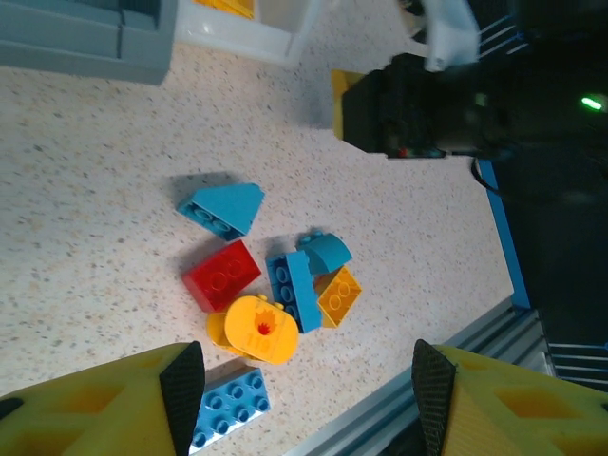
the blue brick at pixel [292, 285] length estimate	6.2 cm
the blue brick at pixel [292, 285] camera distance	29.9 cm
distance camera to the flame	26.5 cm
